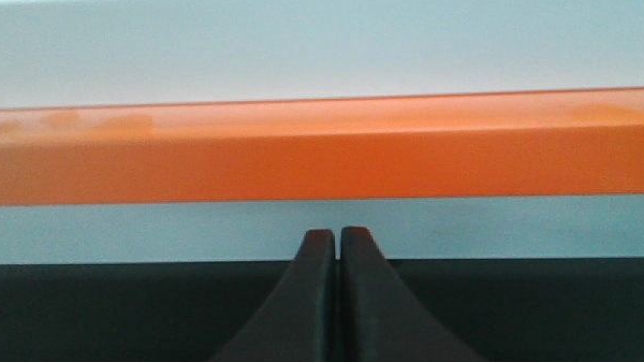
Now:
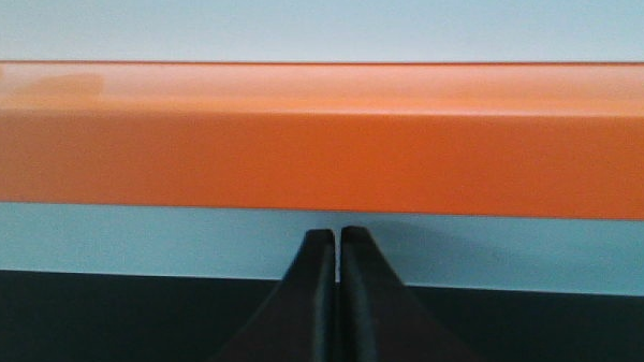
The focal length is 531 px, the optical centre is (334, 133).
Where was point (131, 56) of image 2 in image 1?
[171, 100]
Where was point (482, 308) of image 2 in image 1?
[431, 273]
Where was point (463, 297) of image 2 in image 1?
[416, 265]
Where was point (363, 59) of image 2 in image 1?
[331, 96]
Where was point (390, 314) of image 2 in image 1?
on the gripper
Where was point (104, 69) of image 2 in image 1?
[152, 110]
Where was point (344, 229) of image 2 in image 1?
on the gripper
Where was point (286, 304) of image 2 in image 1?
on the gripper
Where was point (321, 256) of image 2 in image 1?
on the gripper
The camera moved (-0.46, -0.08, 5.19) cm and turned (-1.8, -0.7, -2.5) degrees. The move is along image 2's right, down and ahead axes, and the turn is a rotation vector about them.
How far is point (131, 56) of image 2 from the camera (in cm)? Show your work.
Match in image 1: (171, 100)
Lens distortion: small
Without the rotation = (171, 100) rotated by (1.8, 0.7, 2.5) degrees = (180, 76)
Parallax in x = 180 - 131 = 49 px
Pixels from centre = 180 - 334 = -154 px
Depth = (focal length * move right - pixels from centre * move ahead) / parallax = (531 * (-0.46) - (-154) * 5.19) / 49 = (-244.26 - (-799.26)) / 49 = 555 / 49 = 11.3 cm
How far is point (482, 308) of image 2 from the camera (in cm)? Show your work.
Match in image 1: (431, 273)
Lens distortion: small
Without the rotation = (431, 273) rotated by (1.8, 0.7, 2.5) degrees = (431, 260)
Parallax in x = 431 - 482 = -51 px
Pixels from centre = 431 - 334 = 97 px
Depth = (focal length * move right - pixels from centre * move ahead) / parallax = (531 * (-0.46) - 97 * 5.19) / (-51) = (-244.26 - 503.43) / (-51) = -747.69 / (-51) = 14.7 cm
